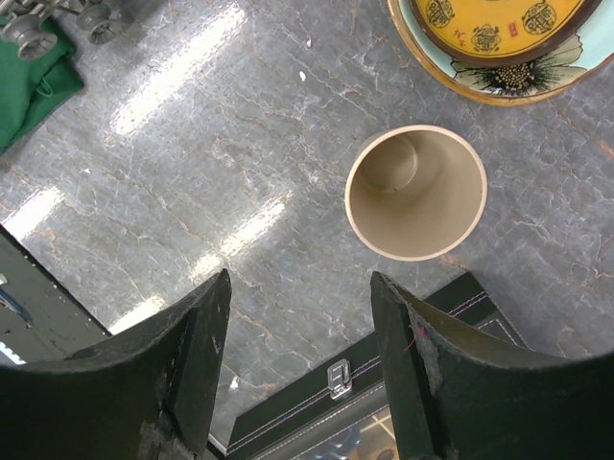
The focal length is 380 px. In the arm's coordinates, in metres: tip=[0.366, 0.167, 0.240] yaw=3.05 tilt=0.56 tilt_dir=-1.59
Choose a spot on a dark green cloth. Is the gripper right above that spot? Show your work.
Dark green cloth: at (35, 86)
Spot straight below the gripper: (313, 182)
Gap right in the image ~ -0.247 m
Gap up in the image ~ 0.091 m
Image right, in the arm's axes = (cos(yaw), sin(yaw)) = (cos(3.05), sin(3.05)) = (-0.996, 0.091)
Image up, in the arm's axes = (-sin(yaw), cos(yaw)) = (-0.091, -0.996)
Move = gap right * image right + gap up * image up = -0.247 * (-0.996, 0.091) + 0.091 * (-0.091, -0.996) = (0.238, -0.113) m
Goal = tip + move = (0.366, 0.167) + (0.238, -0.113) = (0.604, 0.054) m
Distance to move = sqrt(0.238**2 + (-0.113)**2) = 0.263 m
Lined up (within 0.02 m)? 0.263 >= 0.02, so no
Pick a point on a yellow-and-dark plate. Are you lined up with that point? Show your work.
Yellow-and-dark plate: at (484, 33)
Spot straight below the gripper: (313, 182)
Gap right in the image ~ 0.135 m
Gap up in the image ~ 0.125 m
Image right, in the arm's axes = (cos(yaw), sin(yaw)) = (cos(3.05), sin(3.05)) = (-0.996, 0.091)
Image up, in the arm's axes = (-sin(yaw), cos(yaw)) = (-0.091, -0.996)
Move = gap right * image right + gap up * image up = 0.135 * (-0.996, 0.091) + 0.125 * (-0.091, -0.996) = (-0.146, -0.112) m
Goal = tip + move = (0.366, 0.167) + (-0.146, -0.112) = (0.220, 0.055) m
Distance to move = sqrt((-0.146)**2 + (-0.112)**2) = 0.184 m
Lined up (within 0.02 m)? 0.184 >= 0.02, so no
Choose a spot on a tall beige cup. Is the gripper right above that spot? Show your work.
Tall beige cup: at (416, 181)
Spot straight below the gripper: (313, 182)
Gap right in the image ~ 0.097 m
Gap up in the image ~ 0.003 m
Image right, in the arm's axes = (cos(yaw), sin(yaw)) = (cos(3.05), sin(3.05)) = (-0.996, 0.091)
Image up, in the arm's axes = (-sin(yaw), cos(yaw)) = (-0.091, -0.996)
Move = gap right * image right + gap up * image up = 0.097 * (-0.996, 0.091) + 0.003 * (-0.091, -0.996) = (-0.097, 0.006) m
Goal = tip + move = (0.366, 0.167) + (-0.097, 0.006) = (0.269, 0.173) m
Distance to move = sqrt((-0.097)**2 + 0.006**2) = 0.097 m
Lined up (within 0.02 m)? 0.097 >= 0.02, so no
